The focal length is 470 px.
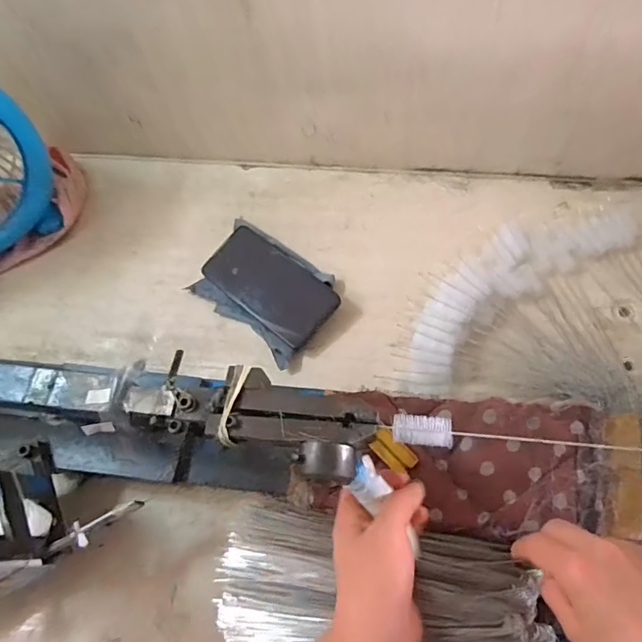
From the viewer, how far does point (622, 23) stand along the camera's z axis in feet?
1.348

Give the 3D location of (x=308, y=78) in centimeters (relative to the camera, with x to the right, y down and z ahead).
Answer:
(-1.1, -25.9, 52.2)

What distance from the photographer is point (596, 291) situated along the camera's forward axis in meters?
0.498

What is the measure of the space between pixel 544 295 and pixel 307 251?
0.275 m

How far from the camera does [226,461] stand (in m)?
0.432

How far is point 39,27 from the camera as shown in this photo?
20.74 inches

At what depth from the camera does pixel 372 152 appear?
0.600 metres

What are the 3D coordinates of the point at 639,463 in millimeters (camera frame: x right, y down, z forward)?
(274, 123, 371)

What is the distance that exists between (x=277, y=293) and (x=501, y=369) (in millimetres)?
259

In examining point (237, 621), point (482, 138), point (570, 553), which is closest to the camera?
point (570, 553)

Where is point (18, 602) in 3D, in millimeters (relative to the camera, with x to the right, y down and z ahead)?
(-273, 258, 441)

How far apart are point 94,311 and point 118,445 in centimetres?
19.3

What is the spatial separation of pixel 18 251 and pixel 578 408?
2.163 feet

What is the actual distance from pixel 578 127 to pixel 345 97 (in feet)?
0.865

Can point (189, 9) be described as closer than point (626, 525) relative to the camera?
No

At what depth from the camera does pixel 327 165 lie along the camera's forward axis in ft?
2.063

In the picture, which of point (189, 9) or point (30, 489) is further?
point (189, 9)

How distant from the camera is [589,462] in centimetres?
36.7

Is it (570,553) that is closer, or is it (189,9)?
(570,553)

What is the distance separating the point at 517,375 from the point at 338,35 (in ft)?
1.256

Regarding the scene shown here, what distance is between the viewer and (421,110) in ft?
1.735

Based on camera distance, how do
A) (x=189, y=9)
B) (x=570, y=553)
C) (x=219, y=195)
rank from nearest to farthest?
(x=570, y=553) < (x=189, y=9) < (x=219, y=195)

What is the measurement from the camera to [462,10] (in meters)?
0.422
